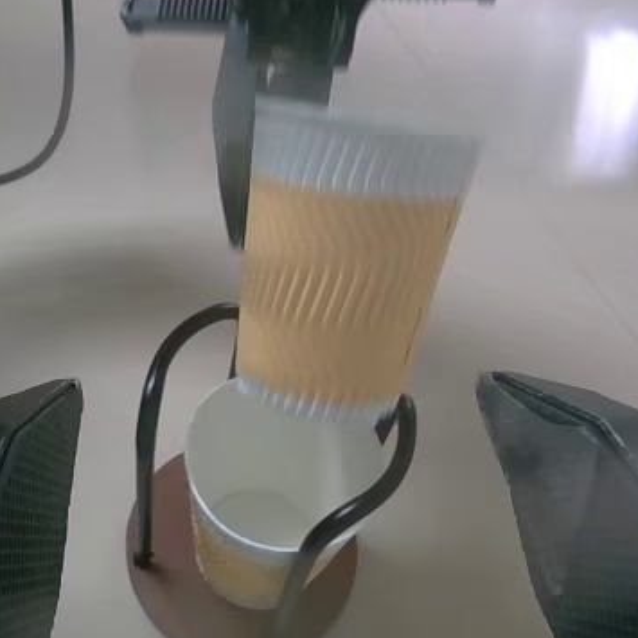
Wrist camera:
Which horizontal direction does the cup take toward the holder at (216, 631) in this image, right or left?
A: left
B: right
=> A
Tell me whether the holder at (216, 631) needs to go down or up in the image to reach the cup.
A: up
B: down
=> A
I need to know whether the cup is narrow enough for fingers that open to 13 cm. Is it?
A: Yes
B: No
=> A
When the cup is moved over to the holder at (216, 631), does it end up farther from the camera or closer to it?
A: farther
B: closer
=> A
